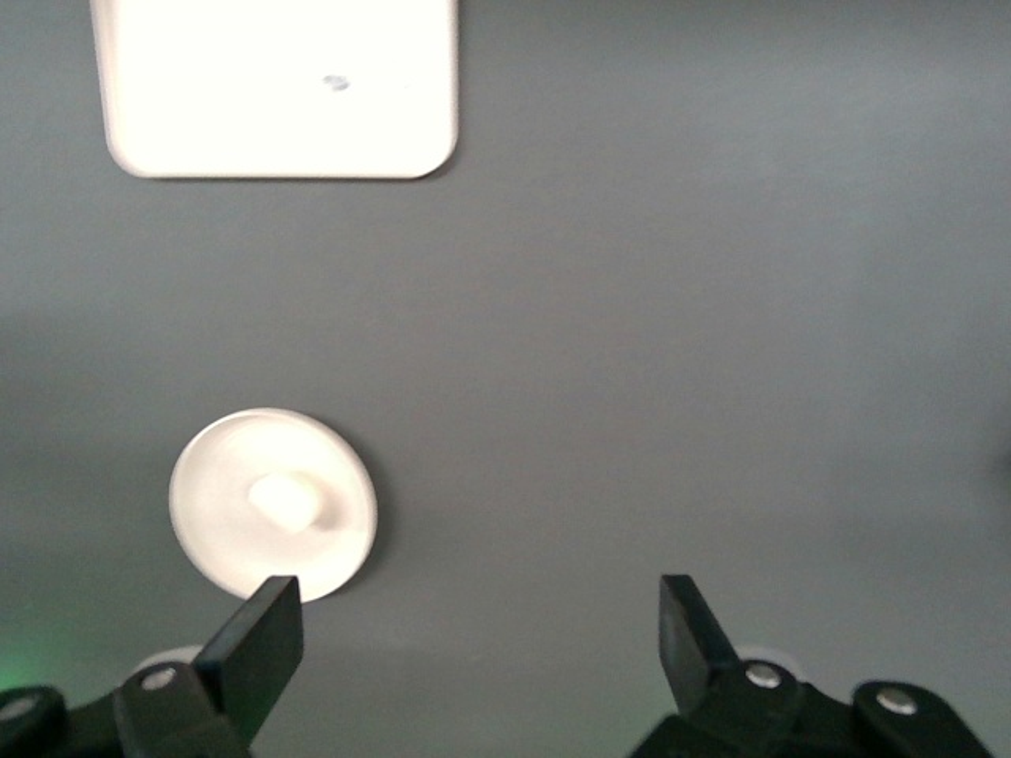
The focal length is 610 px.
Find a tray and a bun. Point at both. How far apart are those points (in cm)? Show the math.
Tray: at (280, 87), depth ≈ 52.7 cm
Bun: at (285, 501), depth ≈ 56.4 cm
Offset across the image ≈ 36.7 cm
Depth offset = 56.4 − 52.7 = 3.7 cm
Straight-line distance = √(offset across the image² + depth offset²) = √(36.7² + 3.7²) = 36.9 cm
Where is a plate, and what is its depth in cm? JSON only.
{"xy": [206, 545], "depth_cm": 60.1}
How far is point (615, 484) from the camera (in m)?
0.583
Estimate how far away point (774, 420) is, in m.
0.563
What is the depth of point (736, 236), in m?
0.533
